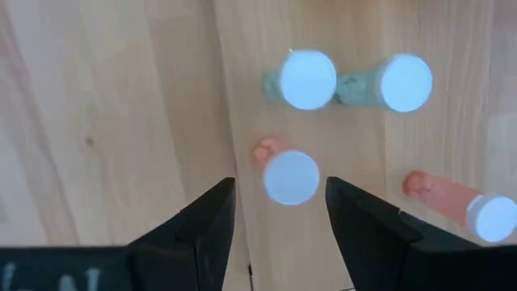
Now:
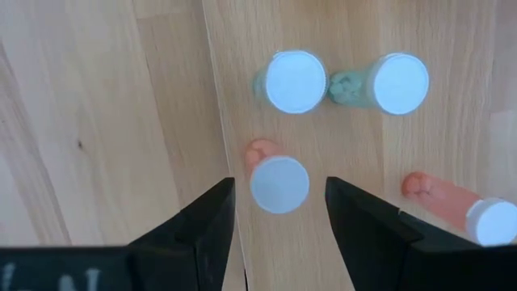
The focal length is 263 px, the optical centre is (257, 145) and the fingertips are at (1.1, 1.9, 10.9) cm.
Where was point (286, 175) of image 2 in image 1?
[297, 168]
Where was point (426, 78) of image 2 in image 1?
[430, 77]
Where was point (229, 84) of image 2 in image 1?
[239, 84]
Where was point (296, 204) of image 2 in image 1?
[308, 196]
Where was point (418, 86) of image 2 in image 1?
[422, 85]
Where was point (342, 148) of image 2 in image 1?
[346, 146]
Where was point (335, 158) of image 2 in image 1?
[340, 155]
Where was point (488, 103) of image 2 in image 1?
[486, 105]
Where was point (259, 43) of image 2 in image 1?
[269, 44]
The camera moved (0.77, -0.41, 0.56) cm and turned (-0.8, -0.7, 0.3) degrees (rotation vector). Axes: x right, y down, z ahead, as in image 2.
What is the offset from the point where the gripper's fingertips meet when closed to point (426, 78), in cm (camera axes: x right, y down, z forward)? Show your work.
In image 1: (430, 77)
Lens distortion: small
With the camera's turn undone = (430, 77) rotated by (0.8, 0.7, -0.3) degrees = (435, 72)
Disparity in x = 435 - 426 = 9 px, too small to triangulate
Depth by eye ~ 11.5 cm
Right of the camera = (x - centre x) * depth / focal length = (426 - 257) * 11.5 / 263 = 7.4 cm
Down from the camera = (y - centre y) * depth / focal length = (78 - 145) * 11.5 / 263 = -2.9 cm
From the fingertips = (right, down, depth) - fingertips = (7.4, -2.9, 11.5) - (1.1, 1.9, 10.9) = (6.3, -4.8, 0.6) cm
Would the fingertips close on that exact spot? no
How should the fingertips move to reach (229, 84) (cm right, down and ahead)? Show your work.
In image 1: (239, 84)
Lens distortion: small
With the camera's turn undone = (239, 84) rotated by (0.8, 0.7, -0.3) degrees = (242, 80)
Disparity in x = 242 - 229 = 13 px
Pixels from centre = 242 - 257 = -15 px
Depth = (focal length * move right - pixels from centre * move ahead) / disparity = (263 * 0.77 - (-15) * 0.56) / 13 = (202.51 - (-8.4)) / 13 = 210.91 / 13 = 16.2 cm
Right of the camera = (x - centre x) * depth / focal length = (229 - 257) * 16.2 / 263 = -1.7 cm
Down from the camera = (y - centre y) * depth / focal length = (84 - 145) * 16.2 / 263 = -3.8 cm
From the fingertips = (right, down, depth) - fingertips = (-1.7, -3.8, 16.2) - (1.1, 1.9, 10.9) = (-2.8, -5.7, 5.3) cm
Would the fingertips close on that exact spot? no
